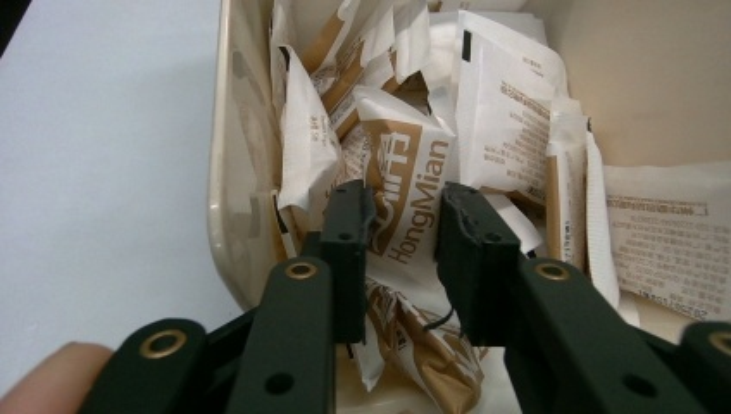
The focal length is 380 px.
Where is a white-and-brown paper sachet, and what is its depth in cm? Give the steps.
Position in the image: (668, 202)
Endpoints: (667, 168), (667, 306)
Span in the image = 306 - 168 = 138 px
True span ≈ 4.3 cm
Depth = focal length · true span / span in the image = 380 · 4.3 / 138 = 11.8 cm
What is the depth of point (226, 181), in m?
0.06
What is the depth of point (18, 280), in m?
0.17
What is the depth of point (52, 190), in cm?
19.4
